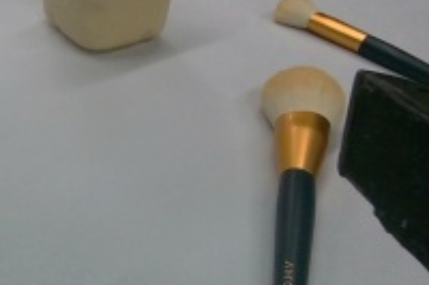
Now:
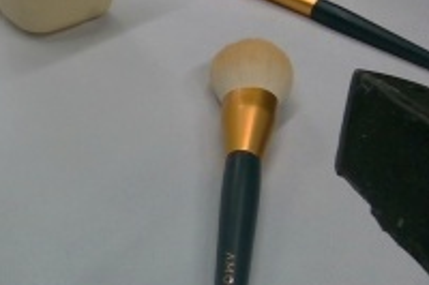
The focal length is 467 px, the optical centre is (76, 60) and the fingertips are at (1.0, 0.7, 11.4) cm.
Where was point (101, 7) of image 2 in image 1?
[155, 30]
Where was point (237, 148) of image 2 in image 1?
[292, 166]
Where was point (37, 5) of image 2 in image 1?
[97, 23]
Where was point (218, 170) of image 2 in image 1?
[272, 187]
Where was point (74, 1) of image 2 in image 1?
[131, 21]
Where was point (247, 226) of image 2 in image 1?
[305, 239]
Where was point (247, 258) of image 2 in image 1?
[305, 269]
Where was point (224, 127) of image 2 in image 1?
[277, 147]
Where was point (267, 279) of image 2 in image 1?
out of view
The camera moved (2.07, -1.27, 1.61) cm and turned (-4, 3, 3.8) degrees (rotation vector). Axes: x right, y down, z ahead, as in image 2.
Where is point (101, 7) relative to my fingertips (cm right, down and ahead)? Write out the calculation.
Match in image 1: (155, 30)
Lens distortion: small
With the camera's turn undone = (155, 30) rotated by (4, -3, -3.8) degrees = (127, -7)
Disparity in x = 127 - 101 = 26 px
Pixels from centre = 127 - 76 = 51 px
Depth = (focal length * move right - pixels from centre * move ahead) / disparity = (467 * 2.07 - 51 * 1.61) / 26 = (966.69 - 82.11) / 26 = 884.58 / 26 = 34.0 cm
Right of the camera = (x - centre x) * depth / focal length = (101 - 76) * 34.0 / 467 = 1.8 cm
Down from the camera = (y - centre y) * depth / focal length = (7 - 60) * 34.0 / 467 = -3.9 cm
From the fingertips = (right, down, depth) - fingertips = (1.8, -3.9, 34.0) - (1.0, 0.7, 11.4) = (0.8, -4.6, 22.6) cm
Would closing now pinch that exact spot? no
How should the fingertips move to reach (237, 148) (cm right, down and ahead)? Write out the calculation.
Match in image 1: (292, 166)
Lens distortion: small
With the camera's turn undone = (292, 166) rotated by (4, -3, -3.8) degrees = (266, 117)
Disparity in y = 117 - 148 = -31 px
Pixels from centre = 117 - 60 = 57 px
Depth = (focal length * move down - pixels from centre * move ahead) / disparity = (467 * (-1.27) - 57 * 1.61) / (-31) = (-593.09 - 91.77) / (-31) = -684.86 / (-31) = 22.1 cm
Right of the camera = (x - centre x) * depth / focal length = (237 - 76) * 22.1 / 467 = 7.6 cm
Down from the camera = (y - centre y) * depth / focal length = (148 - 60) * 22.1 / 467 = 4.2 cm
From the fingertips = (right, down, depth) - fingertips = (7.6, 4.2, 22.1) - (1.0, 0.7, 11.4) = (6.6, 3.5, 10.7) cm
Would closing now pinch that exact spot? no
